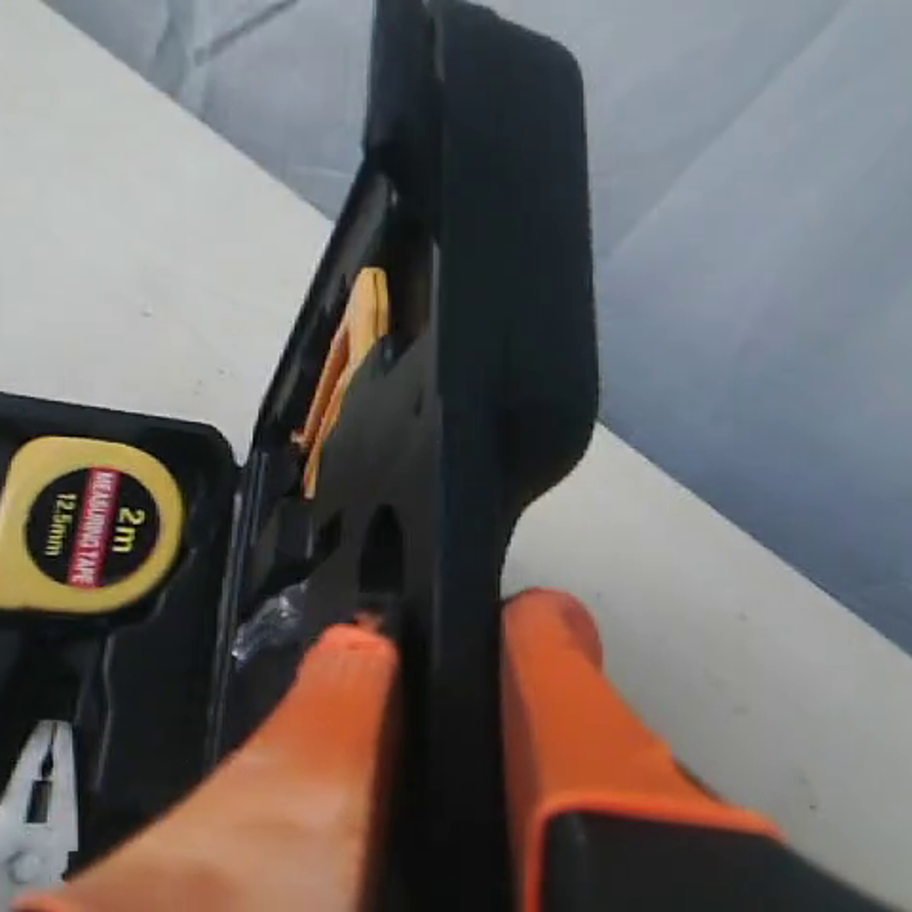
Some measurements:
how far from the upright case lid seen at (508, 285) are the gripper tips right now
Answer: 4.9 centimetres.
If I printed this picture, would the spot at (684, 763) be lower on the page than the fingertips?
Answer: Yes.
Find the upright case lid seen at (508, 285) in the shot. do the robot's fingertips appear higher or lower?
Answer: Lower.
